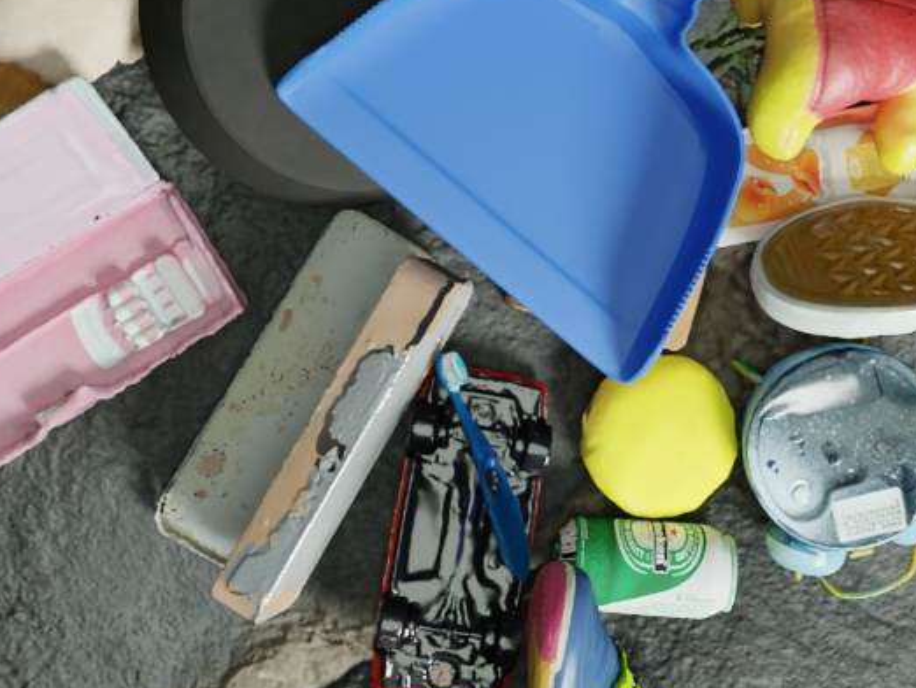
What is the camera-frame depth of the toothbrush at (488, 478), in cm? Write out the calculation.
Opposite edges: (446, 352), (527, 576)
Real size parallel to the image plane ~ 13.2 cm
Size in pixels = sqrt((527 - 446)**2 + (576 - 352)**2) = 238 px
Focal length ~ 1610 px
Distance from the camera = focal length * real size / size in pixels = 1610 * 13.2 / 238 = 89.3 cm
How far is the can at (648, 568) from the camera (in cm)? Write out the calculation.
Opposite edges: (560, 558), (739, 568)
Real size parallel to the image plane ~ 10.3 cm
Size in pixels = sqrt((739 - 560)**2 + (568 - 558)**2) = 179 px
Distance from the camera = focal length * real size / size in pixels = 1610 * 10.3 / 179 = 92.6 cm
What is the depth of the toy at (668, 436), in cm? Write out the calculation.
Opposite edges: (661, 355), (661, 518)
Real size parallel to the image plane ~ 9.5 cm
Size in pixels = 518 - 355 = 163 px
Distance from the camera = focal length * real size / size in pixels = 1610 * 9.5 / 163 = 93.8 cm
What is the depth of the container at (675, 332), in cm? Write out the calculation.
Opposite edges: (501, 297), (705, 271)
Real size parallel to the image plane ~ 11.7 cm
Size in pixels = sqrt((705 - 501)**2 + (297 - 271)**2) = 206 px
Distance from the camera = focal length * real size / size in pixels = 1610 * 11.7 / 206 = 91.4 cm
